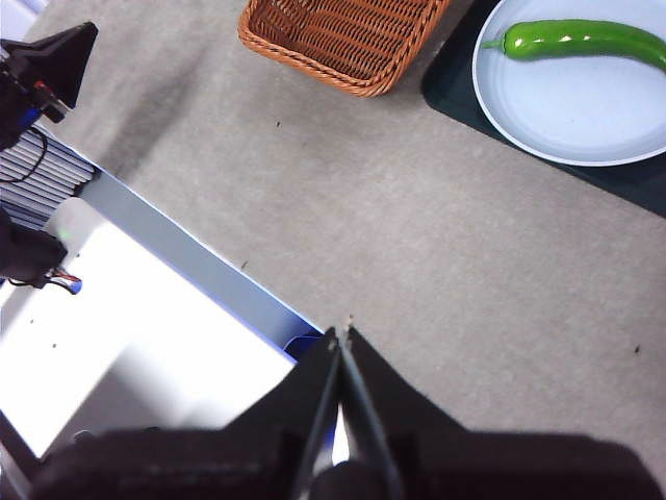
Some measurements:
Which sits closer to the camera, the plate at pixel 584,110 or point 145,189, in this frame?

the plate at pixel 584,110

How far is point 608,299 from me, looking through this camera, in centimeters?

roughly 36.1 centimeters

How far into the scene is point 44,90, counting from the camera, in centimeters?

roughly 43.1 centimeters

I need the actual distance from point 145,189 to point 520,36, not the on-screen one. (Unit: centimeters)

roughly 42.6 centimeters

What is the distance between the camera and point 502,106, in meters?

roughly 0.422 meters

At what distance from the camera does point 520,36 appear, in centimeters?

roughly 40.8 centimeters

